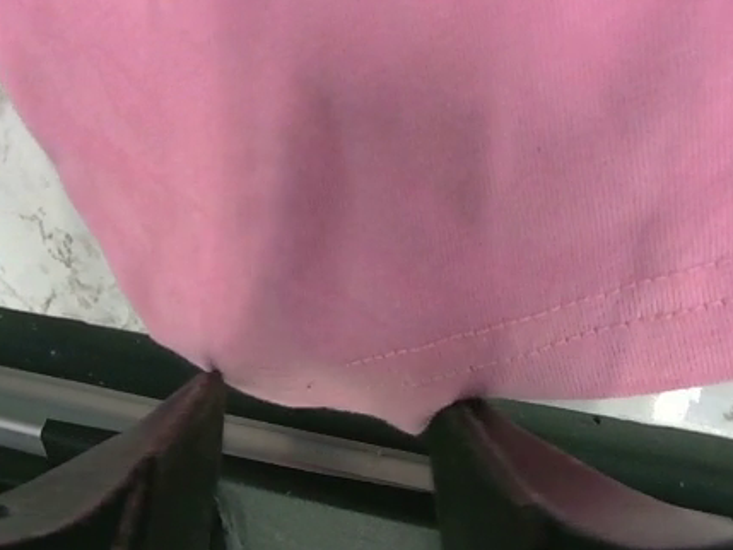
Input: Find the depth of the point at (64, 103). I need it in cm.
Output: Its depth is about 11.3 cm.
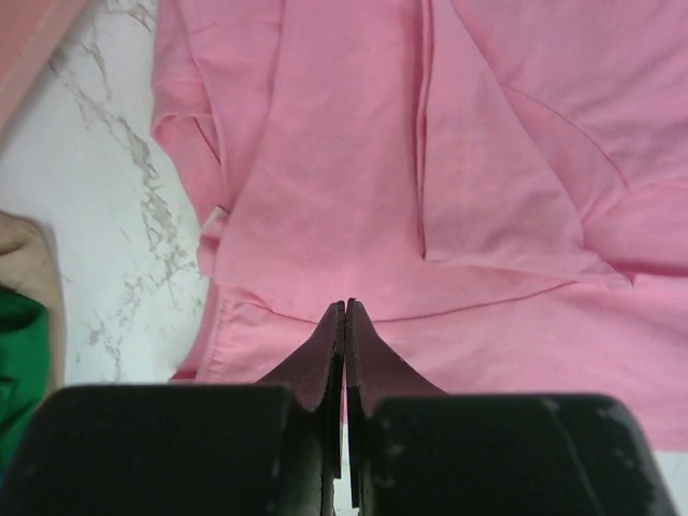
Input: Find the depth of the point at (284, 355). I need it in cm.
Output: Its depth is about 23.5 cm.
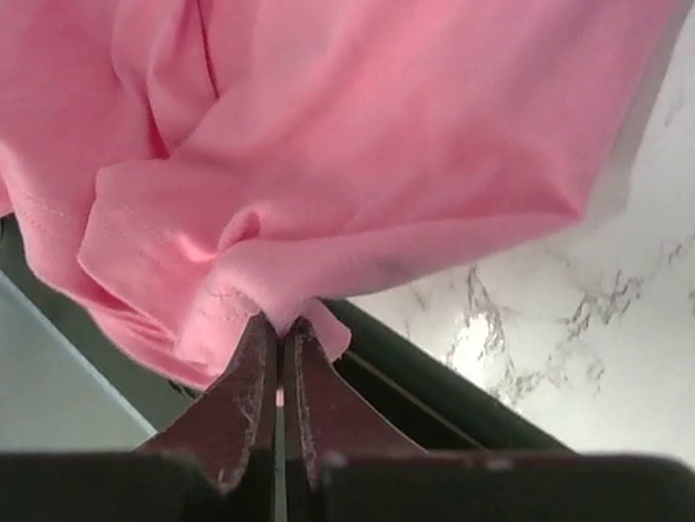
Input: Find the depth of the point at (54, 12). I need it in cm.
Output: Its depth is about 22.2 cm.
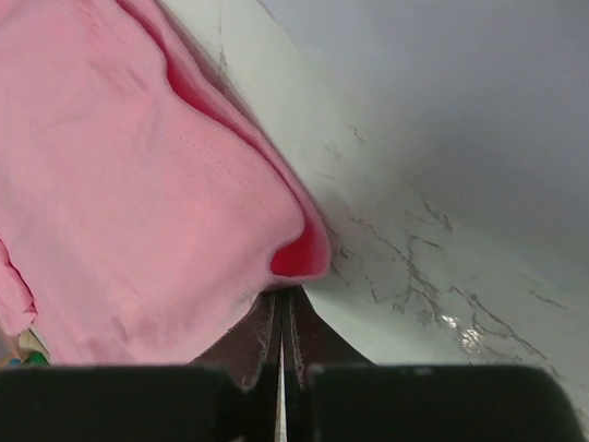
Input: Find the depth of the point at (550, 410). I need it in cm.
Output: Its depth is about 3.2 cm.
